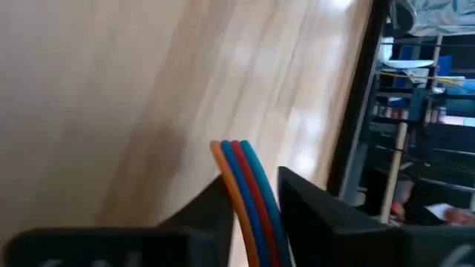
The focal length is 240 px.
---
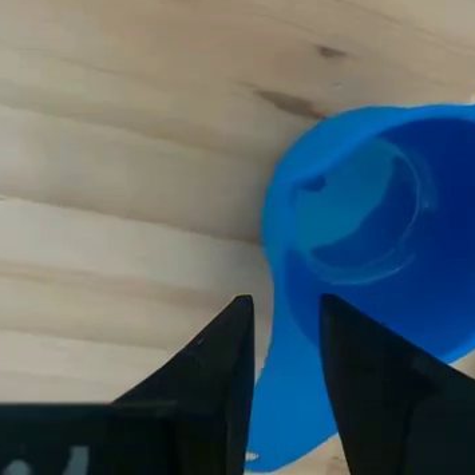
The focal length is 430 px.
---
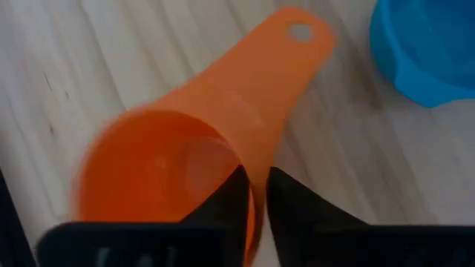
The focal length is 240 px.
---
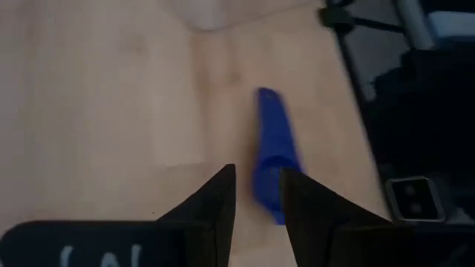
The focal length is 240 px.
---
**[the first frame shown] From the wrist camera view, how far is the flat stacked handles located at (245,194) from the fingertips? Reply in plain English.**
roughly 0.028 m

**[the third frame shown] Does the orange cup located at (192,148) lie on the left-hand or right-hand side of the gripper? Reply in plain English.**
The answer is left.

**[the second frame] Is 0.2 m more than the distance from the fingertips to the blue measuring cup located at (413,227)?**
Yes.

